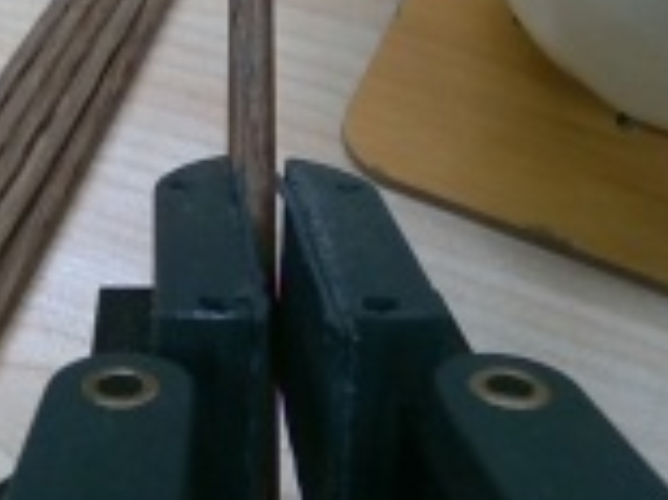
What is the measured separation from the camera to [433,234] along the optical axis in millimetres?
192

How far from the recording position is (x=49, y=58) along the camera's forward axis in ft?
0.662

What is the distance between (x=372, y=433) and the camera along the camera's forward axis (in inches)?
3.09

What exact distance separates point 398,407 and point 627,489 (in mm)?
20

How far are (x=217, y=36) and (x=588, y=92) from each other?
80 millimetres

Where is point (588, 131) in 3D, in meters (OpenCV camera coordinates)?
(0.050, -0.024, 0.199)

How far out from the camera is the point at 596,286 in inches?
7.42

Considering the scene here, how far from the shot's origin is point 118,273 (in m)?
0.185

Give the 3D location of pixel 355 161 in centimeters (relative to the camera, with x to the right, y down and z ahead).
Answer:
(0.4, -1.9, 19.7)

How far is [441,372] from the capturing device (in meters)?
0.075

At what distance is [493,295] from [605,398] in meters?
0.026

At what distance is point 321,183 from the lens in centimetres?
9.7

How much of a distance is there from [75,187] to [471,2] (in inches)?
3.81

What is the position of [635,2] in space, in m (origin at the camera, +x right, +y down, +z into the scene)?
(0.043, -0.037, 0.143)

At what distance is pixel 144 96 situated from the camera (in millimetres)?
202

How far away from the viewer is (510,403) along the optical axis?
72 millimetres
